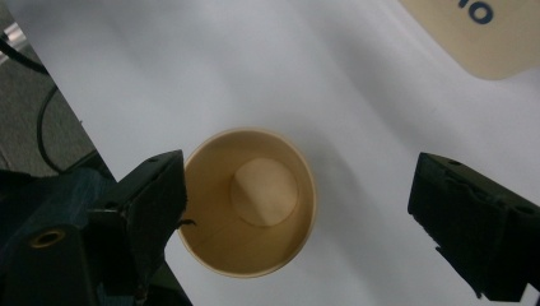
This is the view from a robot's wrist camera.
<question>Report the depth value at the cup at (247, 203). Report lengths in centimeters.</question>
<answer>The depth is 21.7 centimeters.</answer>
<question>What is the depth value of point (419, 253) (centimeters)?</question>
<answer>Point (419, 253) sits about 20.2 centimeters away.</answer>
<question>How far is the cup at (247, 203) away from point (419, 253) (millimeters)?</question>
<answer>It's about 133 millimeters.</answer>
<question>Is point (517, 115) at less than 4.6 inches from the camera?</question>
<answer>no</answer>
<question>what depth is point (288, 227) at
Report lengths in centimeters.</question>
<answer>Its depth is about 18.9 centimeters.</answer>
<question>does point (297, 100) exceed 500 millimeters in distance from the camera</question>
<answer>no</answer>
